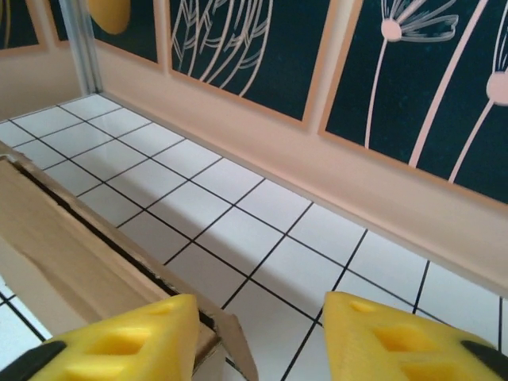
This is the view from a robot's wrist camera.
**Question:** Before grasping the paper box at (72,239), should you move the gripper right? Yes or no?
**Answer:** No.

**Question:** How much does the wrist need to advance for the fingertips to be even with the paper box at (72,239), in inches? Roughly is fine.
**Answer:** 5 in.

